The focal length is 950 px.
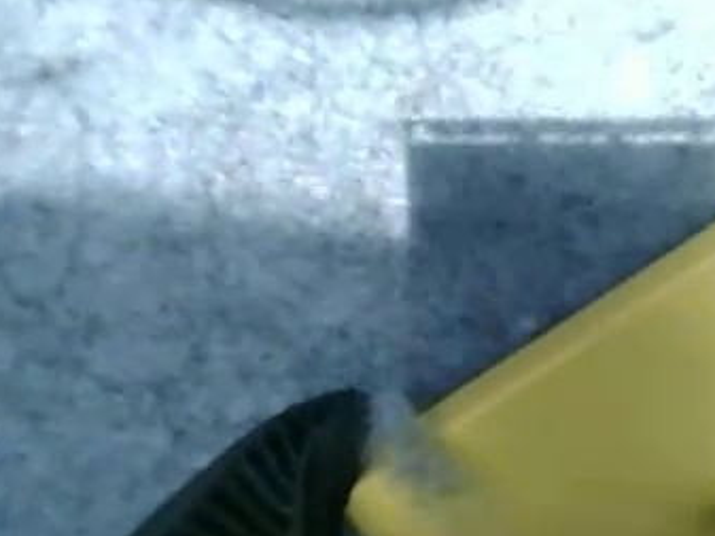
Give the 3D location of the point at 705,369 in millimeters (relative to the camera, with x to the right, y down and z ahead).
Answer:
(38, 11, 102)

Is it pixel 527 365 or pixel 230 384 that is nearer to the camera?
pixel 527 365

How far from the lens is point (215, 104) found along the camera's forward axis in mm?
115

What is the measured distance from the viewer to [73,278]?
0.409 ft

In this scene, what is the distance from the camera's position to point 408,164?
0.374 ft

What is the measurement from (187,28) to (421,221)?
1.38 inches

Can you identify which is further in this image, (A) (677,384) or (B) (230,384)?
(B) (230,384)

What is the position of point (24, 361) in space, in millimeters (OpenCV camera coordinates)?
(-42, 12, 129)

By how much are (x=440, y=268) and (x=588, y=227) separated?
19mm

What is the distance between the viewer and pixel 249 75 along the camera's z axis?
0.11m

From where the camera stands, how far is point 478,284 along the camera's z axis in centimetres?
11.8

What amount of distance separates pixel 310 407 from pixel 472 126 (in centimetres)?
4.0

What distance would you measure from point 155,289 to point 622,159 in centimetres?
6.0

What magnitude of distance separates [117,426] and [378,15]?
2.49 inches

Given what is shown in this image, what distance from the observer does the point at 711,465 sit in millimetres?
105

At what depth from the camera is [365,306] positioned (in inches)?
4.75

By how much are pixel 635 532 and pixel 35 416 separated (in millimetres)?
78

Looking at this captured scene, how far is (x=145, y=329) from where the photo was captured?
4.95 inches

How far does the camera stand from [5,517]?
0.14 meters

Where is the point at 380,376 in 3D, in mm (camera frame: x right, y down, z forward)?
(3, 14, 123)
